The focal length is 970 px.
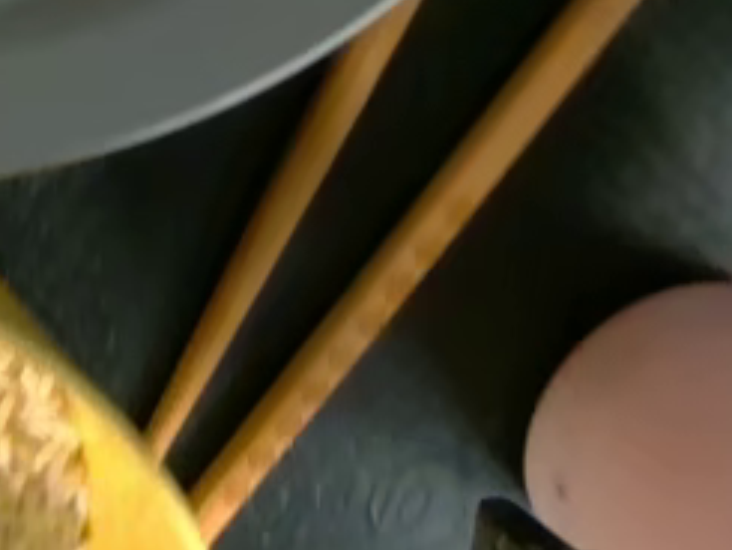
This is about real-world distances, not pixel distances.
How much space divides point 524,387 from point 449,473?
21mm

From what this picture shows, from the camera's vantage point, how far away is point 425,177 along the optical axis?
152mm

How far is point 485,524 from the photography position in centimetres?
9.4

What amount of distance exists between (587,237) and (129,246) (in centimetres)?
7.8

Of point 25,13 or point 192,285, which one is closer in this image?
point 25,13

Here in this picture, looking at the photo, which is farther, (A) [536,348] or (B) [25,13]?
(A) [536,348]

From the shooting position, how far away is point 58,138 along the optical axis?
0.106 m

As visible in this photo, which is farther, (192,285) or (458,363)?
(458,363)

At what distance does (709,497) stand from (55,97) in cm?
10.3

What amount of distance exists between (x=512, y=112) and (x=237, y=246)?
4.5cm

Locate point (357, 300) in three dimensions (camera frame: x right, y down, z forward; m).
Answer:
(-0.002, 0.004, 0.153)

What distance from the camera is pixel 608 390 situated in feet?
0.545

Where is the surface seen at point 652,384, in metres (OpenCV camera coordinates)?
(0.043, 0.017, 0.160)

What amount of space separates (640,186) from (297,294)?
61mm

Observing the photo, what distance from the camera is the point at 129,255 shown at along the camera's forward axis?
139 millimetres

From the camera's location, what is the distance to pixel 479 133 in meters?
0.149

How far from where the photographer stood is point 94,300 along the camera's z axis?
0.140 m

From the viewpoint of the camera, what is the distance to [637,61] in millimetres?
158

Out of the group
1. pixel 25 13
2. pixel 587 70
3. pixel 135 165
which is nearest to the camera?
pixel 25 13

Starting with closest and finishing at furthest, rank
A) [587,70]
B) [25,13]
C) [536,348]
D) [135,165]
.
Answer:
[25,13]
[135,165]
[587,70]
[536,348]

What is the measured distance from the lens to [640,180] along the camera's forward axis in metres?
0.169

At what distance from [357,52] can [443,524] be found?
9.5cm

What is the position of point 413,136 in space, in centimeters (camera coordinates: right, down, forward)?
(0.7, -2.1, 14.8)
